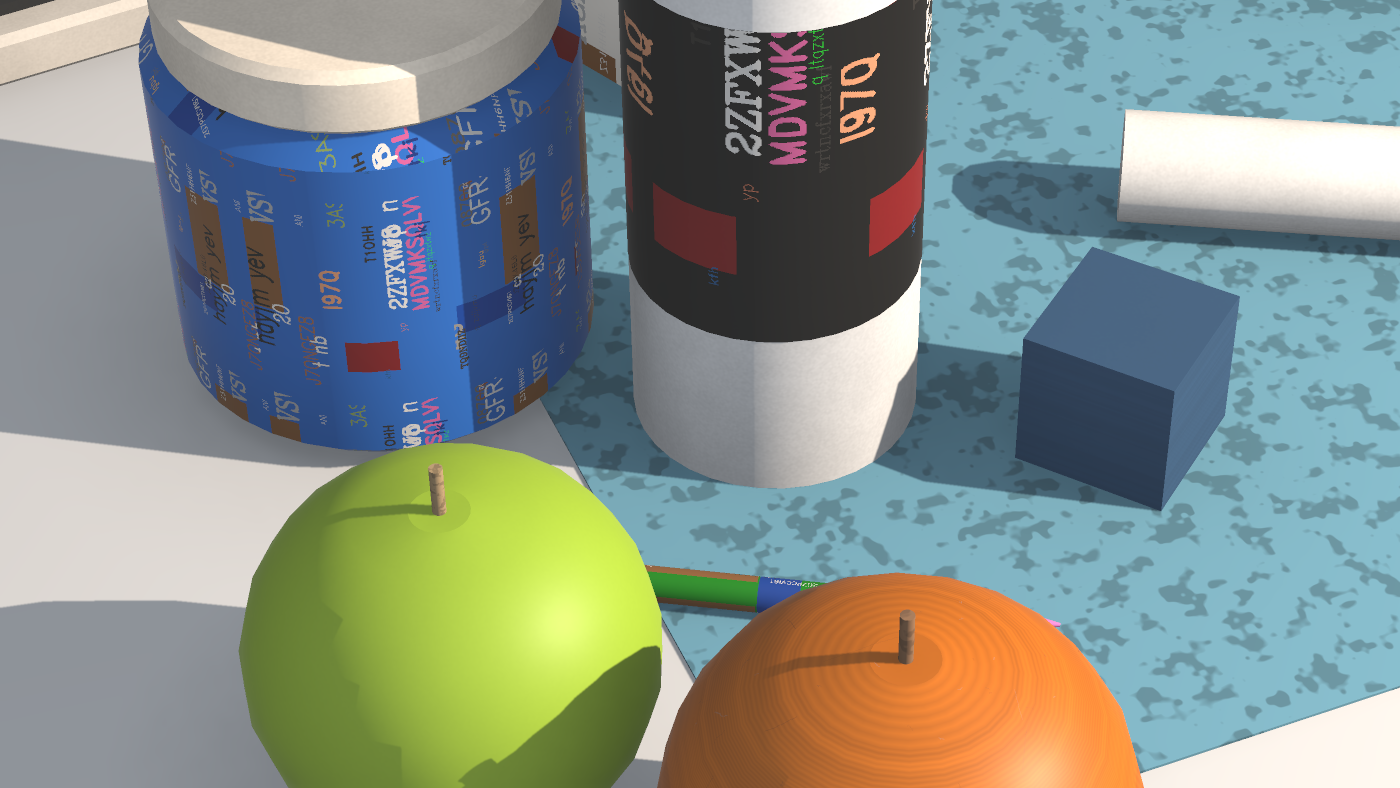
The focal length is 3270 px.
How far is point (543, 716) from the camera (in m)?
0.560
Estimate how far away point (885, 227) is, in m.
0.637
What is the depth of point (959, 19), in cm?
79.4
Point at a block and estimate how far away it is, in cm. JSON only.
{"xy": [1125, 377], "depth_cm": 64.8}
